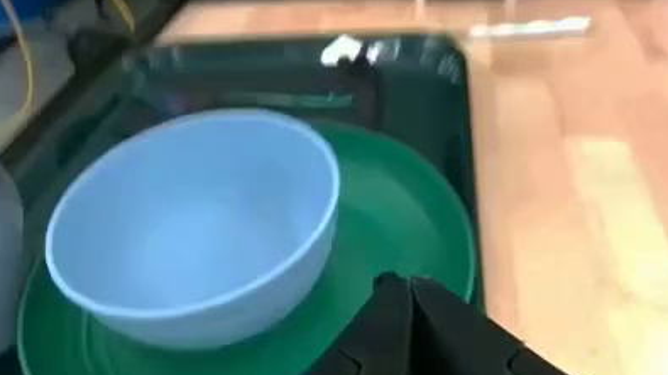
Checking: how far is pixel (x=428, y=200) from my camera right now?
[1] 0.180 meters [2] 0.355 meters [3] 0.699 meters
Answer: [2]
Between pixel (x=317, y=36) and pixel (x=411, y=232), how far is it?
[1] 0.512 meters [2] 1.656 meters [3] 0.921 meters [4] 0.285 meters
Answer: [4]
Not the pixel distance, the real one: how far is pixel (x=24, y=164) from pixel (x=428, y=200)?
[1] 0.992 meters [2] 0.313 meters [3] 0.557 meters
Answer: [2]
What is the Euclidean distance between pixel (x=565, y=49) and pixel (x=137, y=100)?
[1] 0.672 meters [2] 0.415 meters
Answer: [2]
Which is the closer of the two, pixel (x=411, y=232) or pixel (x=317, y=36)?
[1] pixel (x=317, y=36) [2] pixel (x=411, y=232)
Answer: [2]
